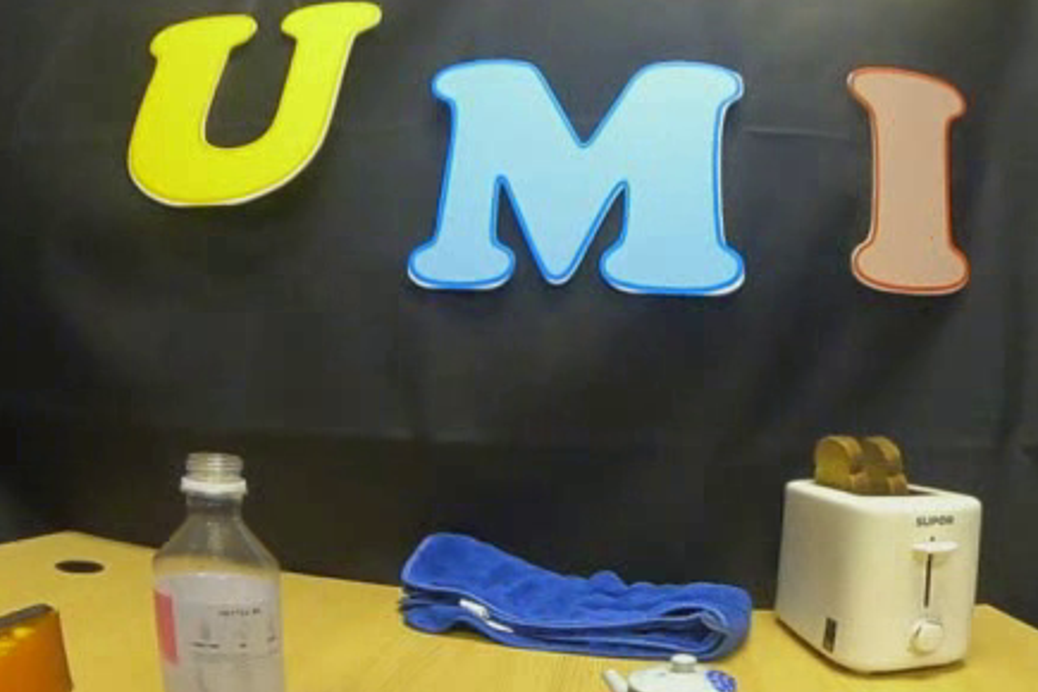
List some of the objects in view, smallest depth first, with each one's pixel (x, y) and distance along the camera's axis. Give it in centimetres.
white toaster: [872, 583], 56.6 cm
blue towel: [449, 581], 69.8 cm
colorful letter sign: [170, 156], 72.6 cm
colorful letter sign: [655, 153], 79.4 cm
colorful letter sign: [910, 246], 82.8 cm

